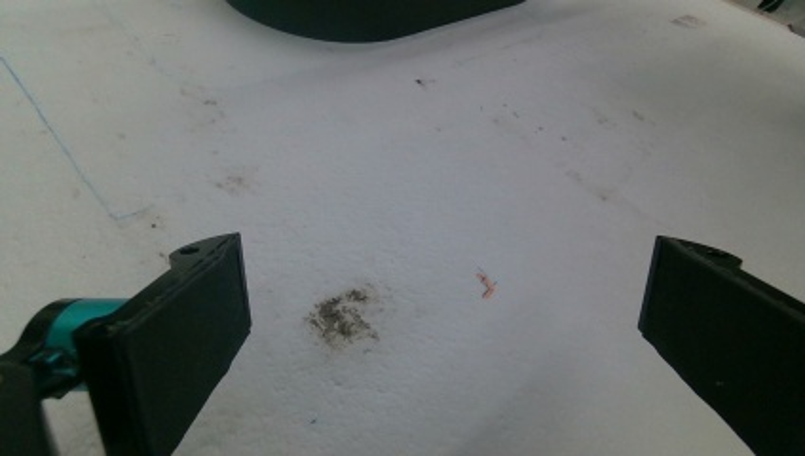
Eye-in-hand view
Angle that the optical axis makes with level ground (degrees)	48
